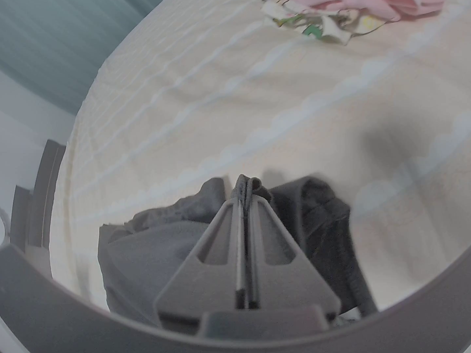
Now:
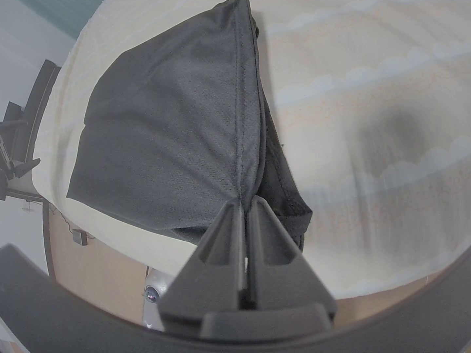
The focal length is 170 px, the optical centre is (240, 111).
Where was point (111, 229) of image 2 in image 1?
out of view
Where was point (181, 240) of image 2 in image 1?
out of view
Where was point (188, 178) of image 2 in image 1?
out of view
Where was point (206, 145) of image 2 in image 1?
out of view
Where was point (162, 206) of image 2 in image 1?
out of view
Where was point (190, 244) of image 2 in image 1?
out of view
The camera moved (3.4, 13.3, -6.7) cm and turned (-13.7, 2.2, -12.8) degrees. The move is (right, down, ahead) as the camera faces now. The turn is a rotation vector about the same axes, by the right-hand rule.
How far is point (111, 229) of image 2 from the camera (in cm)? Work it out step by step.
In image 1: out of view, so can't triangulate
Depth by eye ≈ 15.2 cm
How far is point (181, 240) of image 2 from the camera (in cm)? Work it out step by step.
In image 1: out of view, so can't triangulate
Depth by eye ≈ 11.3 cm
